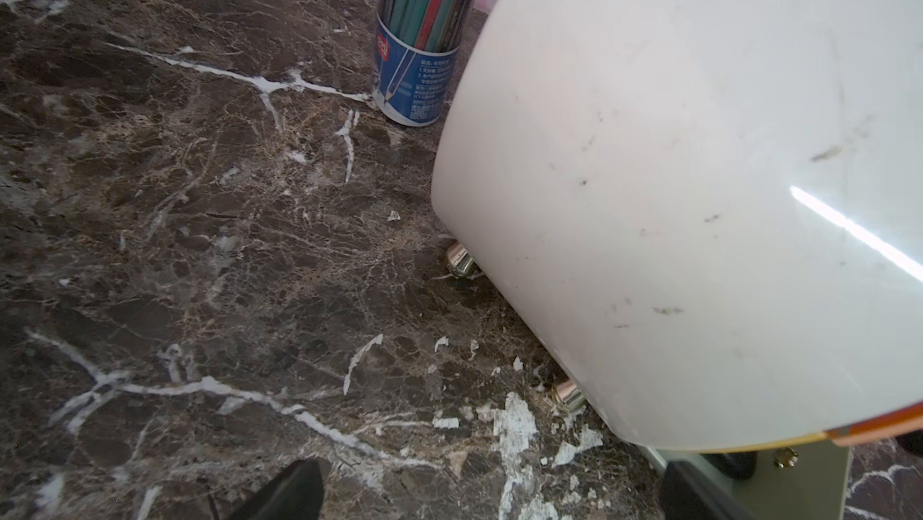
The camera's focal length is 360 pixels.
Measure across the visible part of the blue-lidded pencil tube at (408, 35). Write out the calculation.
Real size ~ 6.3 cm
Edges: (376, 33), (460, 40)
Size in pixels = sqrt((460 - 376)**2 + (40 - 33)**2) = 84 px
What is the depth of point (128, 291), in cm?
21.1
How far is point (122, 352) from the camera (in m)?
0.200
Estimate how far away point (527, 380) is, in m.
0.277
